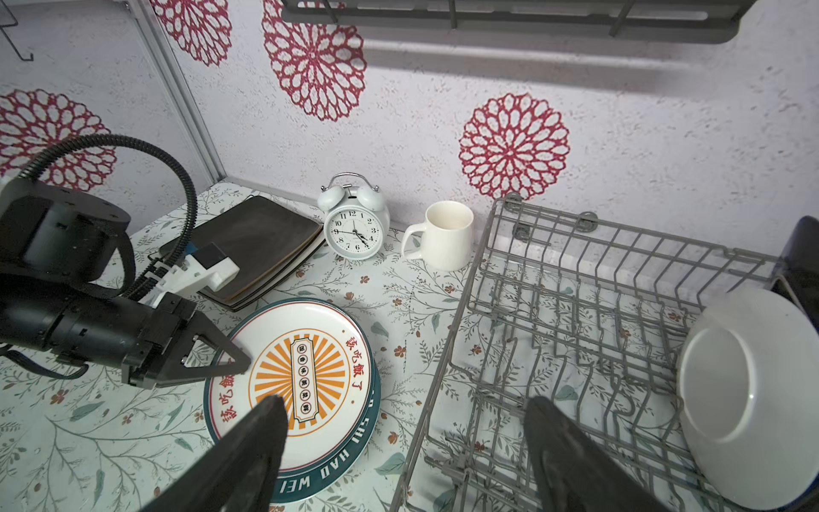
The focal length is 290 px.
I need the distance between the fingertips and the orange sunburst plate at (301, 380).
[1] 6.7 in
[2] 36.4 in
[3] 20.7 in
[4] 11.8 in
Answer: 4
